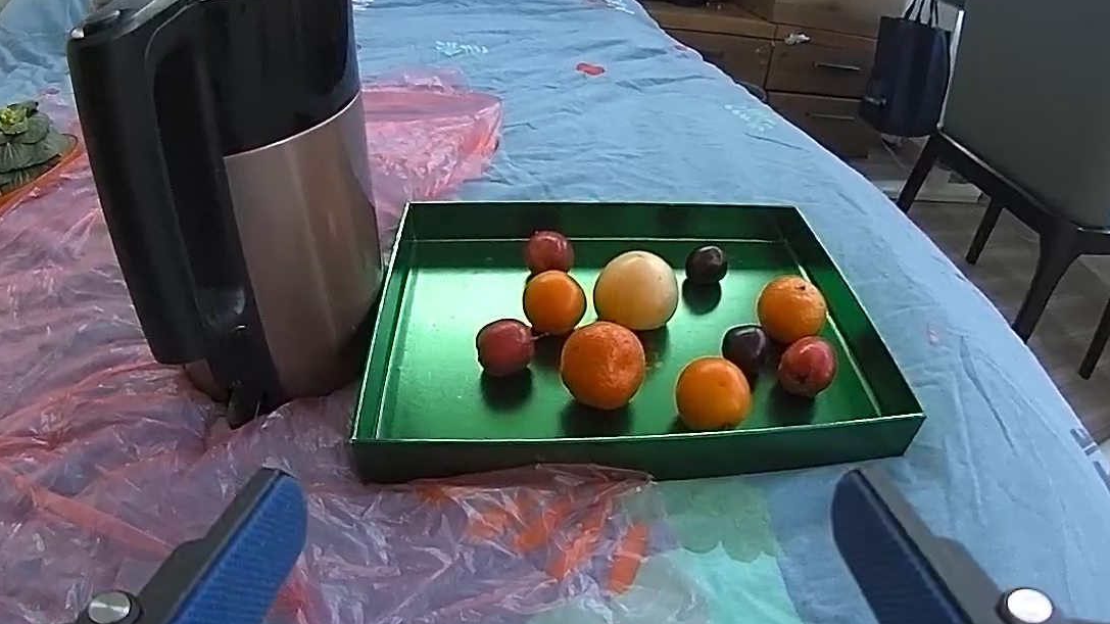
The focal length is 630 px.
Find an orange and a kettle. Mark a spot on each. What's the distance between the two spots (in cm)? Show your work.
Orange: at (600, 362), depth ≈ 31.9 cm
Kettle: at (215, 72), depth ≈ 21.5 cm
Offset in the image plane ≈ 20.3 cm
Depth offset = 31.9 - 21.5 = 10.4 cm
Distance = √(offset in the image plane² + depth offset²) = √(20.3² + 10.4²) = 22.8 cm
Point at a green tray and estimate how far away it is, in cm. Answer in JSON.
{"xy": [425, 413], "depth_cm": 33.0}
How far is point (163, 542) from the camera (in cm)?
23.1
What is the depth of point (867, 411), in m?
0.341
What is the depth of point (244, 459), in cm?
27.5
